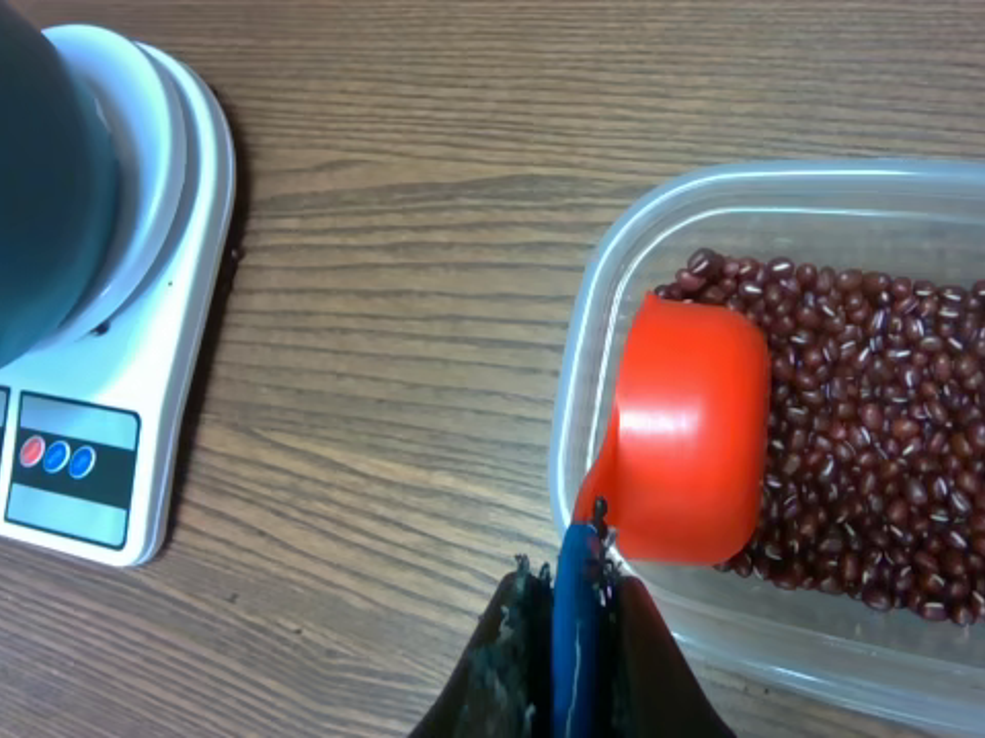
- Say whether the orange scoop seen at 674,474 appears up or down from the light blue bowl seen at 31,177 in the image.
= down
- Does the orange scoop seen at 674,474 come in wider than 1.8 cm? (yes/no)
= yes
- With the light blue bowl seen at 31,177 as the goal, is the required motion of the orange scoop seen at 674,474 to the left or to the right in the image?
= left
